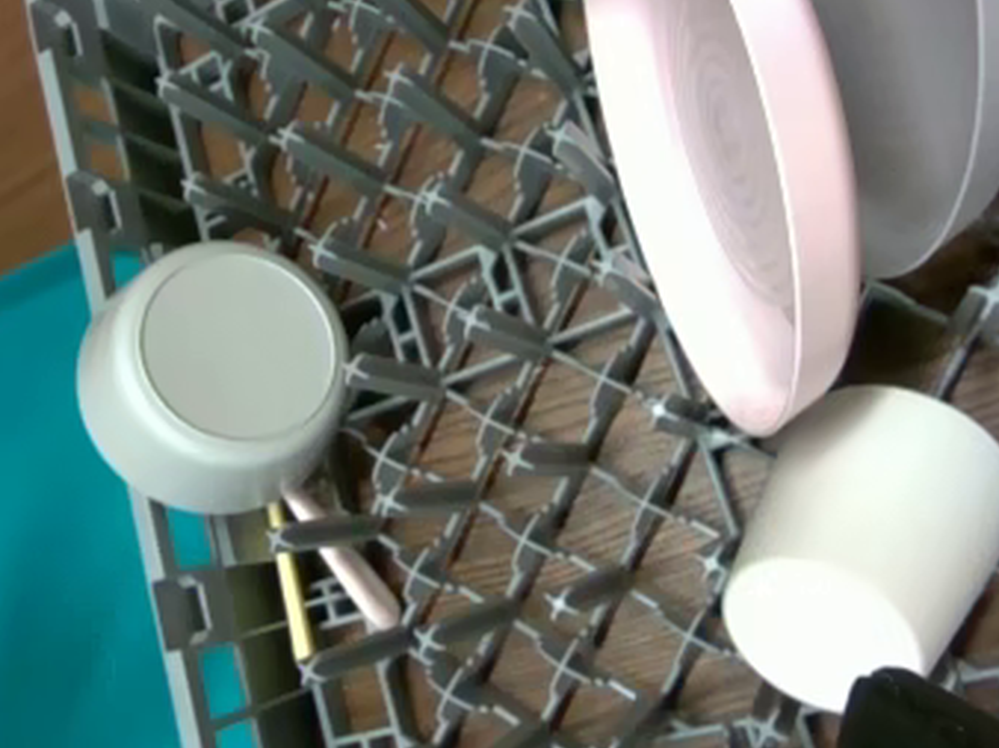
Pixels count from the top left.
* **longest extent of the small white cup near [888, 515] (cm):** 10.3
